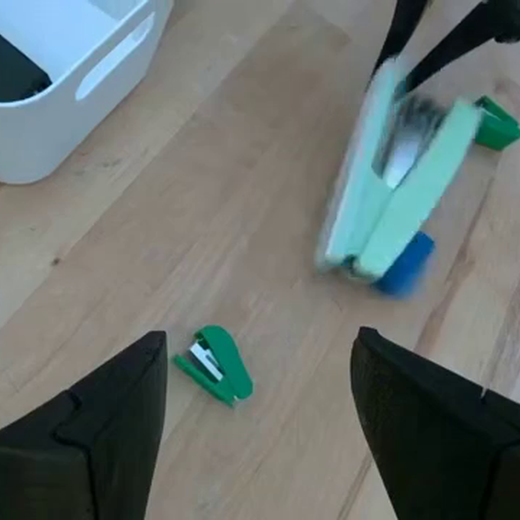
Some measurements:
[request] how far should the hand go to the side and up or down to be in front of the small green staple remover near (x=217, y=364)
[reply] Left: 0.008 meters; down: 0.065 meters.
[request] tcp to the small green staple remover near (x=217, y=364) along the approach axis, how far
[reply] 0.096 meters.
